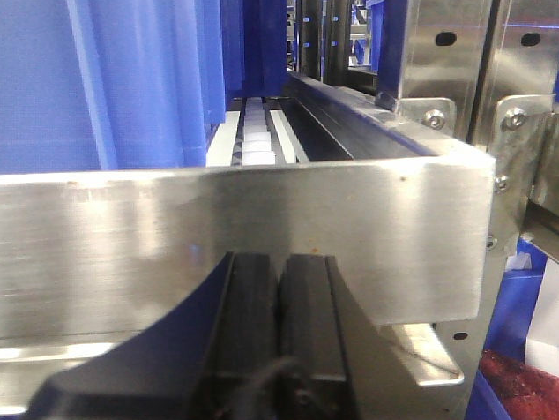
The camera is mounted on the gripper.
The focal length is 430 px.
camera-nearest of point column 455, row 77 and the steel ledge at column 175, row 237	steel ledge at column 175, row 237
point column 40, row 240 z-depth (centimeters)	17.0
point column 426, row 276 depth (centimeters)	18.9
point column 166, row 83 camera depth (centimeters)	16.8
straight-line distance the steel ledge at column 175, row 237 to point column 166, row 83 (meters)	0.061
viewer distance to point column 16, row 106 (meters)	0.182
